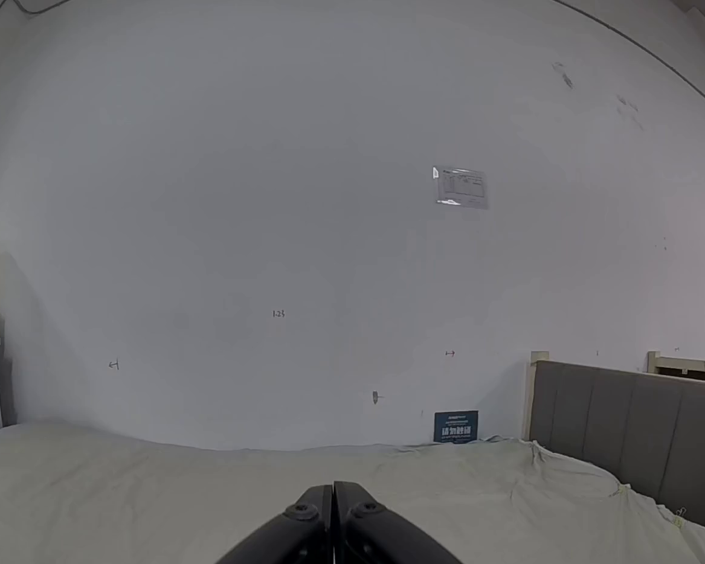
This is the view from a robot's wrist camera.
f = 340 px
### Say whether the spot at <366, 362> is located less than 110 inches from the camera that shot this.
yep

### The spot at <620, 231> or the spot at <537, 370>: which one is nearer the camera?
the spot at <537, 370>

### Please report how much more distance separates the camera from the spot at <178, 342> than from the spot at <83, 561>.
30.6 inches

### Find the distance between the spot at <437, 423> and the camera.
44.8 inches

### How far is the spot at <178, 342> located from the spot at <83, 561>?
32.6 inches

